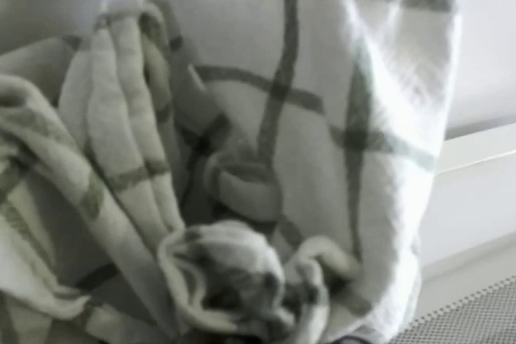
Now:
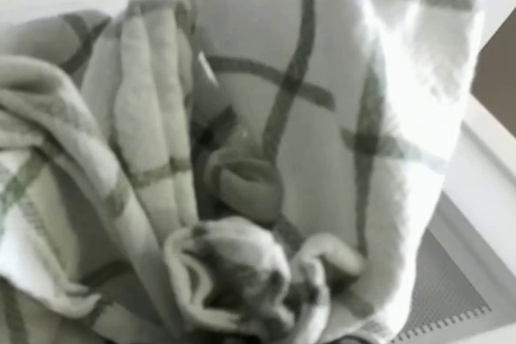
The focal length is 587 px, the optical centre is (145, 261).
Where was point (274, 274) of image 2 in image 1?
moved
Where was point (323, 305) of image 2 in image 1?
moved
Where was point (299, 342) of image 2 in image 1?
moved
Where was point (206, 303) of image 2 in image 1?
moved
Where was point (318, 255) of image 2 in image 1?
moved
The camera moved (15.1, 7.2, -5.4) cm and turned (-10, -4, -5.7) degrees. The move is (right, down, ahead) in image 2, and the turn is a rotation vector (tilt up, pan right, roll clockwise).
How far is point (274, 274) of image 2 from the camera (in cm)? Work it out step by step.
In image 1: it moved, so can't triangulate
Depth by eye ≈ 13.0 cm
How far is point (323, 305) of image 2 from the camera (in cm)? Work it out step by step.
In image 1: it moved, so can't triangulate
Depth by eye ≈ 13.3 cm
